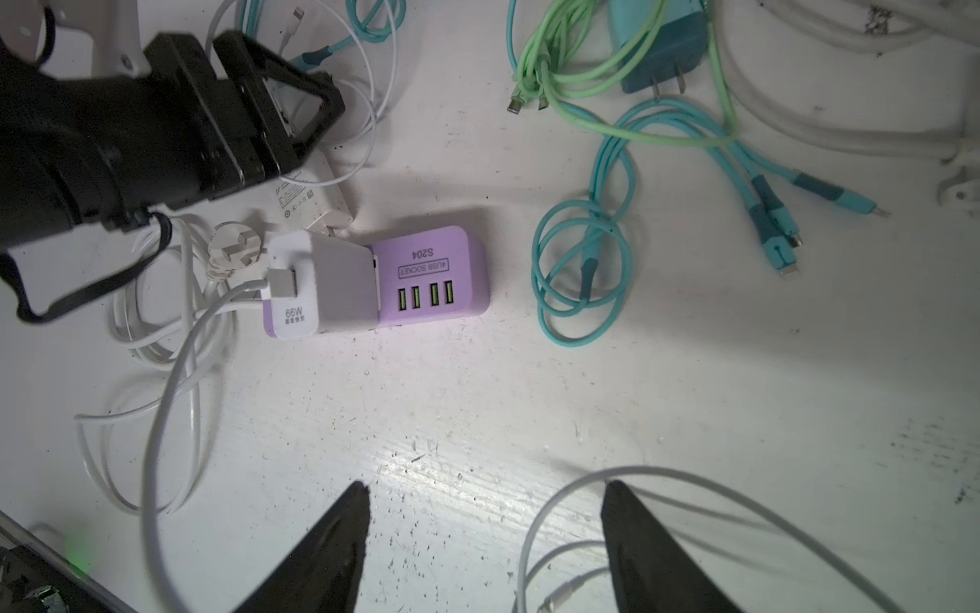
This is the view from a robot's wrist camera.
Operator: After mirroring the image horizontally, which of the two has the larger x coordinate, the loose white lead located at (662, 473) or the purple power strip located at (429, 276)?
Robot: the purple power strip
Operator: To crop this photo so the loose white lead located at (662, 473) stays in but the purple power strip located at (429, 276) is cut off, which side should I trim from, left or right?
Robot: left
Operator: A gripper heading camera-left to come level with the white charger located at (328, 281) halts here. Which error is this, stopped short or overshot?
Robot: stopped short
Operator: In standard image coordinates, is the x value of the white charger located at (328, 281) less than half the image width?
Robot: yes
